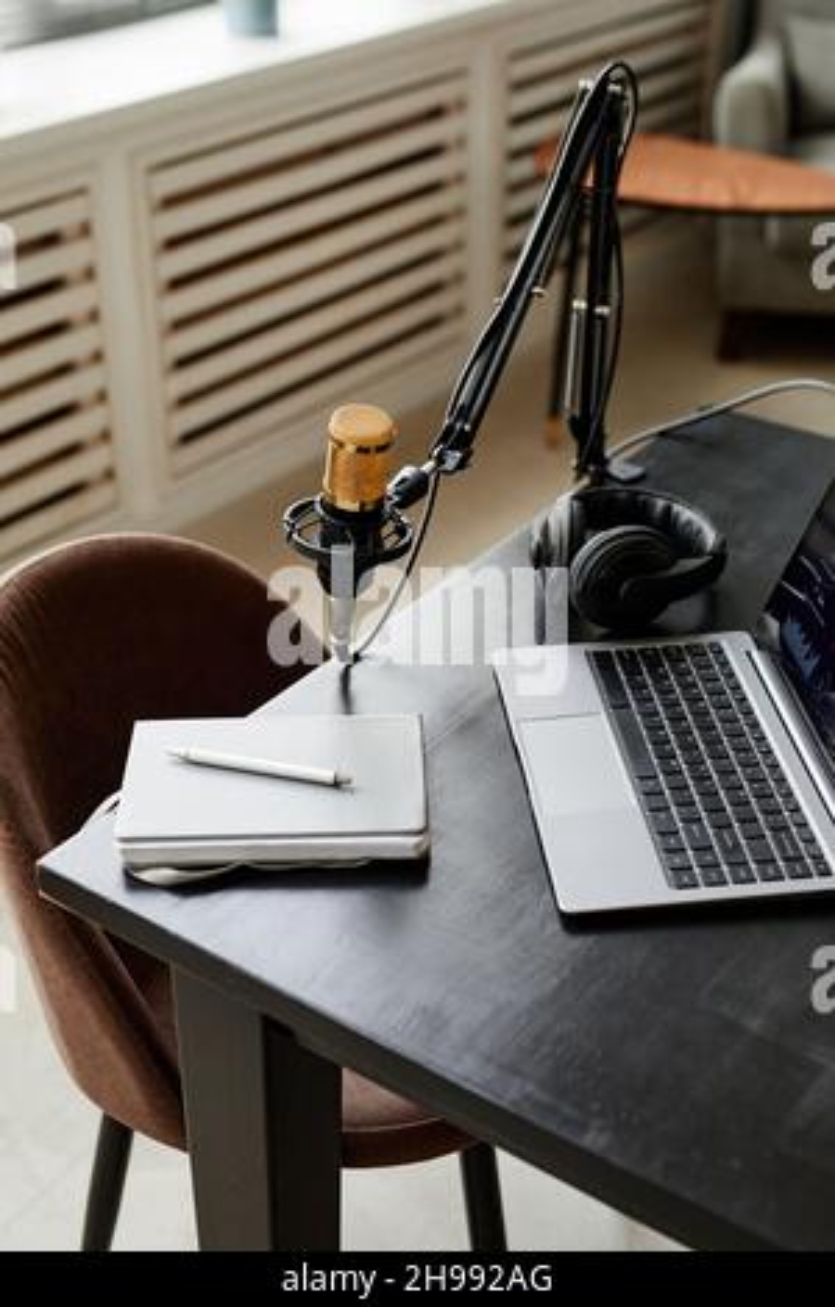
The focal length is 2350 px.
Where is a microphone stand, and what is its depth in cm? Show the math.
Position in the image: (491, 357)
Endpoints: (335, 652), (635, 84)
Size in pixels = sqrt((635 - 335)^2 + (652 - 84)^2) = 642 px
True size ≈ 48.6 cm
Distance = focal length * true size / size in pixels = 2350 * 48.6 / 642 = 177.9 cm
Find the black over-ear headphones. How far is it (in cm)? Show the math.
Position in the image: (627, 551)
Endpoints: (533, 543), (725, 563)
Size in pixels = sqrt((725 - 533)^2 + (563 - 543)^2) = 193 px
True size ≈ 15.8 cm
Distance = focal length * true size / size in pixels = 2350 * 15.8 / 193 = 192.4 cm
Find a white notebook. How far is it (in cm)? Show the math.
Position in the image: (274, 805)
Endpoints: (121, 802), (424, 785)
Size in pixels = sqrt((424 - 121)^2 + (802 - 785)^2) = 303 px
True size ≈ 21.8 cm
Distance = focal length * true size / size in pixels = 2350 * 21.8 / 303 = 169.1 cm
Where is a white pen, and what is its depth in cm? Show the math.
Position in the image: (263, 766)
Endpoints: (168, 752), (349, 782)
Size in pixels = sqrt((349 - 168)^2 + (782 - 752)^2) = 183 px
True size ≈ 13.4 cm
Distance = focal length * true size / size in pixels = 2350 * 13.4 / 183 = 172.1 cm
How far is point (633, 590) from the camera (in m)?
1.906
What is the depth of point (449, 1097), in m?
1.520
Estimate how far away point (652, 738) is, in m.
1.796
